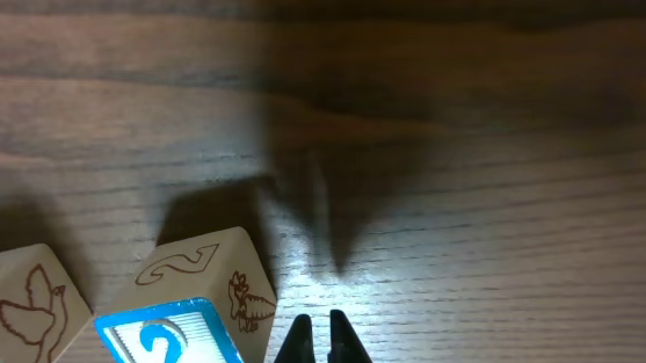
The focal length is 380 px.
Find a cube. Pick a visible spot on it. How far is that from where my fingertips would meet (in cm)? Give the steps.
Where the fingertips would meet: pixel (308, 345), depth: about 9.5 cm
Cube: pixel (182, 326), depth: about 8.0 cm
Ahead = object depth - fingertip depth = 8.0 - 9.5 = -1.5 cm
Right of the fingertips: about -2.7 cm
Down from the fingertips: about -0.9 cm
Distance = sqrt(ahead^2 + right^2 + down^2) = sqrt((-1.5)^2 + (-2.7)^2 + (-0.9)^2) = 3.2 cm
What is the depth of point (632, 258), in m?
0.098
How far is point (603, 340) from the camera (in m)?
0.109
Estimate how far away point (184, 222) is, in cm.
10.4
